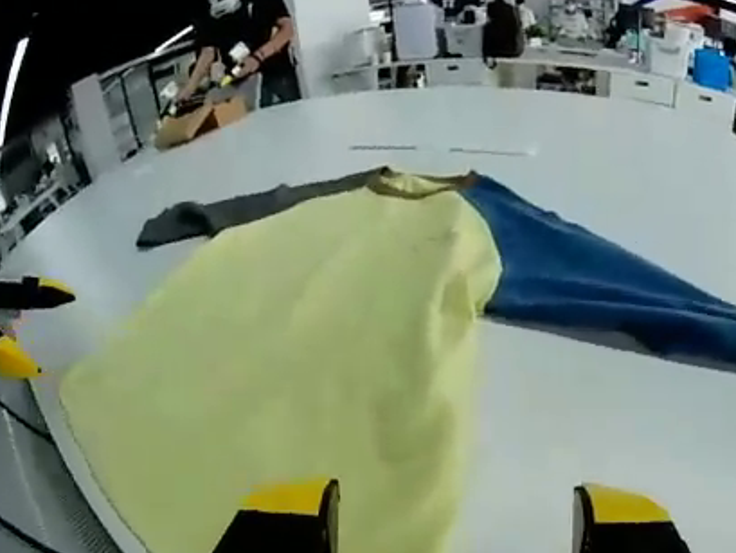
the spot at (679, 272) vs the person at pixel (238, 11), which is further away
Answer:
The person at pixel (238, 11).
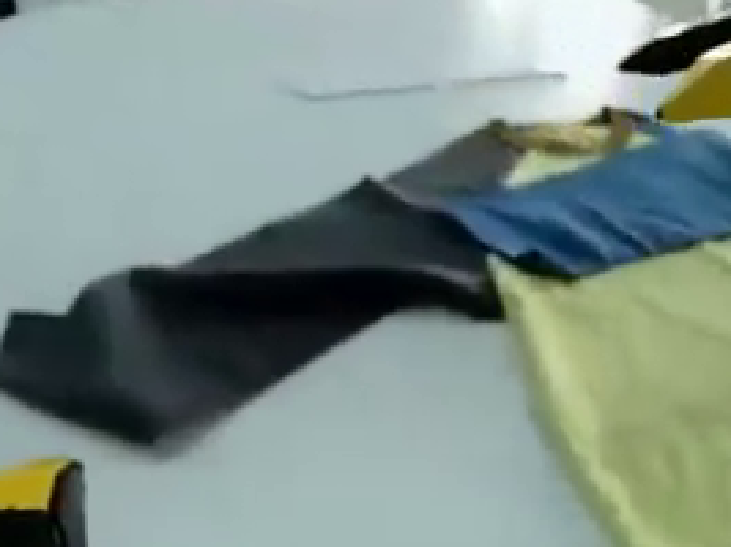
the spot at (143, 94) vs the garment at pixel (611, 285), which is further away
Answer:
The spot at (143, 94).
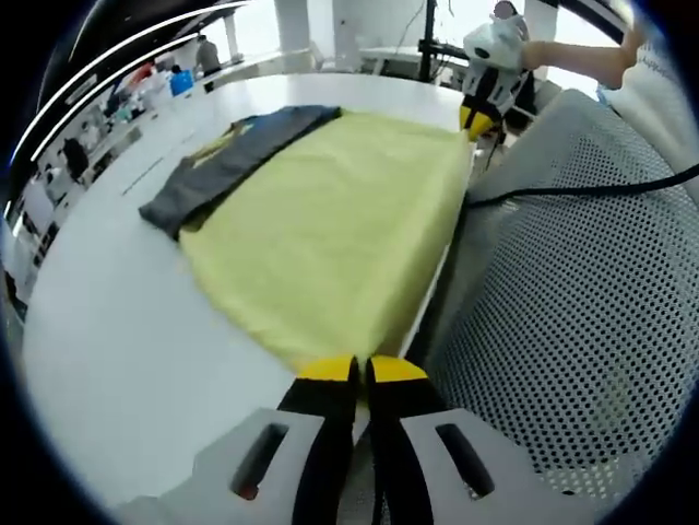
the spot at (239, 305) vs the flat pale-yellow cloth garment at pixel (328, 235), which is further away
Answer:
The flat pale-yellow cloth garment at pixel (328, 235).
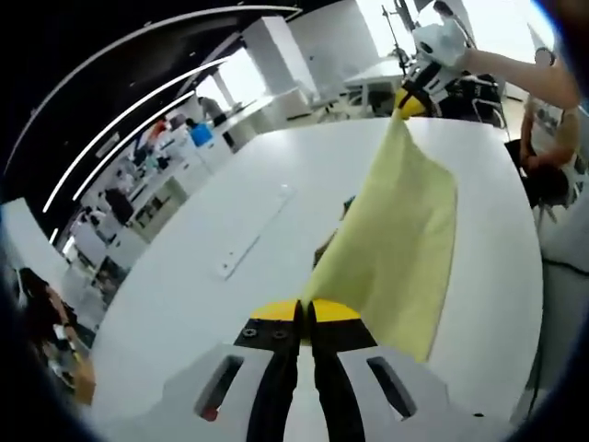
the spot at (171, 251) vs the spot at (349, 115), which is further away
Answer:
The spot at (349, 115).
